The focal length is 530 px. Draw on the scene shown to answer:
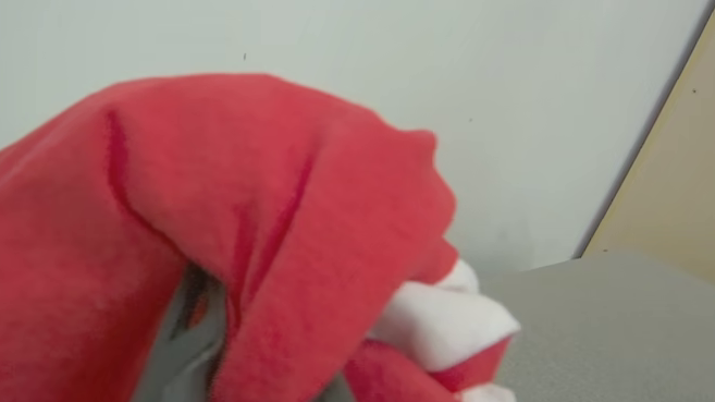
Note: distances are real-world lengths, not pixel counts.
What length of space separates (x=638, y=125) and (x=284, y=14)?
128.5 centimetres

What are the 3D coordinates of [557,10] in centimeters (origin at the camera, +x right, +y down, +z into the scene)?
(36.8, -35.9, 111.5)

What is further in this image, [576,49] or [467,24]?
[576,49]

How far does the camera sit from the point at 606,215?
1712mm

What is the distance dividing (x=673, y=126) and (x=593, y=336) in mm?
1002

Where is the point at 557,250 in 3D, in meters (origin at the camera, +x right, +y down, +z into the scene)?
(0.547, 0.140, 1.646)

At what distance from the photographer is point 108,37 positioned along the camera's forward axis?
527mm

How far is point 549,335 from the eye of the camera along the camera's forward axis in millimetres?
774

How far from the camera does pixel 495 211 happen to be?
4.240 feet

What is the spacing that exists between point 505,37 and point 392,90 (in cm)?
27.7

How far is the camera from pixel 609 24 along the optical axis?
1281 millimetres

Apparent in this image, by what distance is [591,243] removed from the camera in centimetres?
172.6

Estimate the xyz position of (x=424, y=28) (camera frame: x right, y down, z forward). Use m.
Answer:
(0.101, -0.268, 0.882)

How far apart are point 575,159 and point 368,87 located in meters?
0.800

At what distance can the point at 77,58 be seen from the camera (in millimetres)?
512

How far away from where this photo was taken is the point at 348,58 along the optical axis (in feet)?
2.605

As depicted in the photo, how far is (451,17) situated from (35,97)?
65.7cm

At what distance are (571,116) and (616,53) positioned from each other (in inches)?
6.92

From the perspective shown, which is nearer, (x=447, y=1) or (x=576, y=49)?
(x=447, y=1)

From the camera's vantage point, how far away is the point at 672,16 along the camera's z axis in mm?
1486
